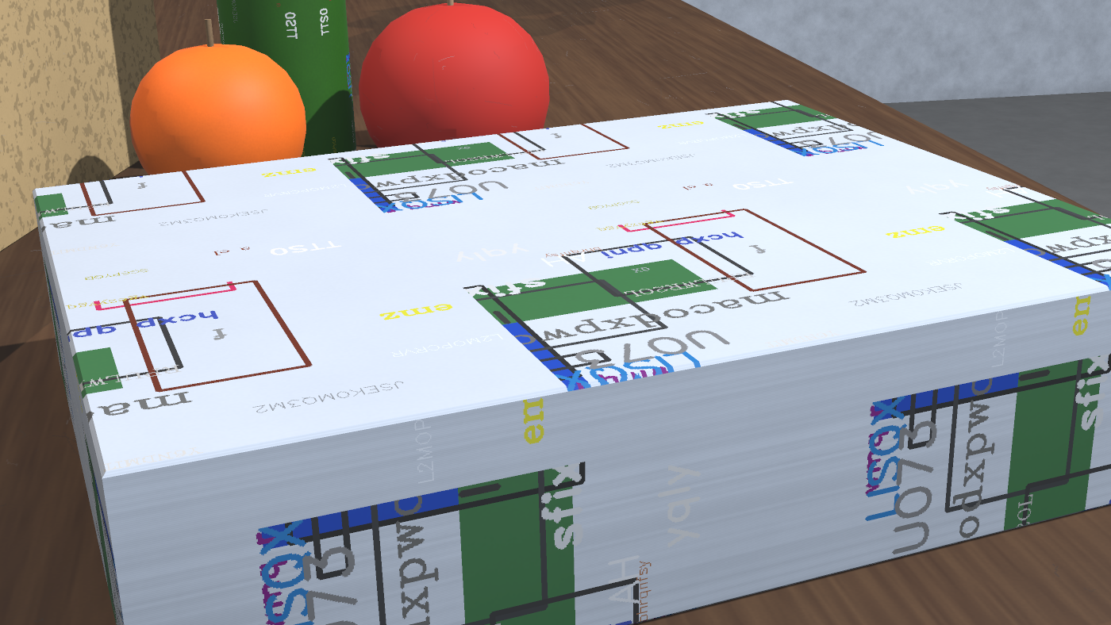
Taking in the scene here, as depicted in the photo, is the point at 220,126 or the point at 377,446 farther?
the point at 220,126

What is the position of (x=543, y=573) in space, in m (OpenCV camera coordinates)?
(-0.002, 0.049, 0.270)

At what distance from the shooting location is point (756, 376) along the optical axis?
0.899 ft

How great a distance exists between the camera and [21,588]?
0.987 feet

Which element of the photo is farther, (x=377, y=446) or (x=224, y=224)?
(x=224, y=224)

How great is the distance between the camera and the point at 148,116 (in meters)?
0.535

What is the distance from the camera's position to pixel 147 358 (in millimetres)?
277

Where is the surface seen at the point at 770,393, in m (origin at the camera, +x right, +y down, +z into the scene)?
(0.041, 0.015, 0.276)

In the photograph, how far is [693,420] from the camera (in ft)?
0.891

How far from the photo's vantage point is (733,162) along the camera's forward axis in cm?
40.2

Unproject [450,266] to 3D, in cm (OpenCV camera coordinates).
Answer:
(-2.4, -1.0, 32.4)

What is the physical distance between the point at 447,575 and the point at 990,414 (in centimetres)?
12.0

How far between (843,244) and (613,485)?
0.096m

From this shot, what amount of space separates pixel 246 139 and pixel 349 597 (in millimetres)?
311

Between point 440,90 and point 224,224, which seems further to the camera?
point 440,90

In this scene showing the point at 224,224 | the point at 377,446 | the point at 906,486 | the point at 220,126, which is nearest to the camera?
the point at 377,446

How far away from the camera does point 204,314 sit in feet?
0.980

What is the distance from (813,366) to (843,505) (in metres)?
0.033

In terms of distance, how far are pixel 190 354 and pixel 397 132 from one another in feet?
0.954

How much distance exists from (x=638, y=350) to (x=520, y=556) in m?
0.045

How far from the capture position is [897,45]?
414.9 centimetres

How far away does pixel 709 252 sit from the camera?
32.9 cm

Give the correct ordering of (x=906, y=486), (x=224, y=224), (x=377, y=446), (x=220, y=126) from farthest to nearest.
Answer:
(x=220, y=126), (x=224, y=224), (x=906, y=486), (x=377, y=446)
